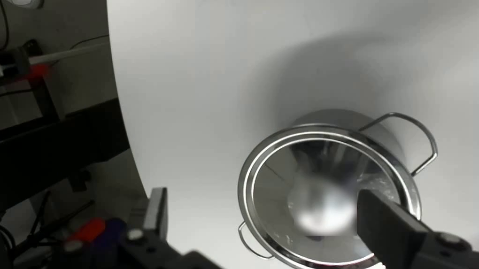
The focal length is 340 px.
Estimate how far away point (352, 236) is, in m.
0.193
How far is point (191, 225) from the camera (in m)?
0.349
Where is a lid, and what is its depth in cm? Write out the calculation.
Location: (317, 162)
Endpoints: (282, 261), (368, 137)
Size in pixels = √((368 − 282)² + (261 − 137)²) = 151 px
Physical size ≈ 9.0 cm
Depth = focal length × physical size / size in pixels = 340 × 9.0 / 151 = 20.3 cm
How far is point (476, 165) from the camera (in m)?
0.219
